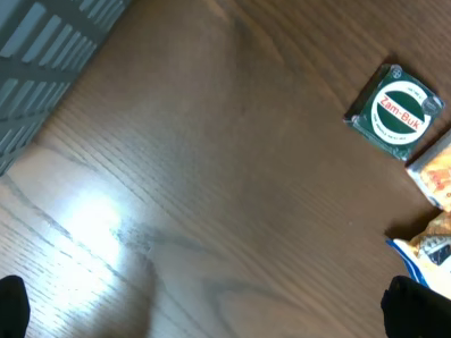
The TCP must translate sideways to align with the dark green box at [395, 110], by 17 cm to the right.
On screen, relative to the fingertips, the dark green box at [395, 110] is higher.
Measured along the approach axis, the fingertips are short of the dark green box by 25 cm.
